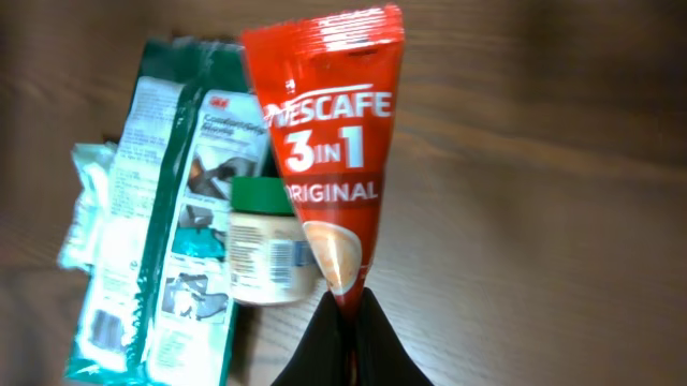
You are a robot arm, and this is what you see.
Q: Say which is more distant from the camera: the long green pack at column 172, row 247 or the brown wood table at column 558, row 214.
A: The long green pack is deeper.
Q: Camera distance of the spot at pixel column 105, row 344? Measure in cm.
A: 28.0cm from the camera.
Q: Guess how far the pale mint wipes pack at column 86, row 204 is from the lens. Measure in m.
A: It's about 0.317m away.
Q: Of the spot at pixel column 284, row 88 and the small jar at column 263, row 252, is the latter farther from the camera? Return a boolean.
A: true
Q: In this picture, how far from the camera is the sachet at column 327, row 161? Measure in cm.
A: Roughly 7.8cm.
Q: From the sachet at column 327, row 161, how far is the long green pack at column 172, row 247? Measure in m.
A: Roughly 0.231m in a straight line.
